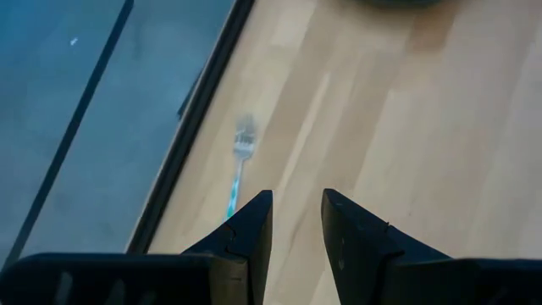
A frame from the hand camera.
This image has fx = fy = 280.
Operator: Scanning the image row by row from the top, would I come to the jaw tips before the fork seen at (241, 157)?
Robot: No.
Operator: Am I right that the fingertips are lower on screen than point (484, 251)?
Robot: No.
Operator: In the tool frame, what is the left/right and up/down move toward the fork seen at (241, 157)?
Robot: Shift 0.06 meters to the left and 0.08 meters down.
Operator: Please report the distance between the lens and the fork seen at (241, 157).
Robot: Looks like 0.39 meters.
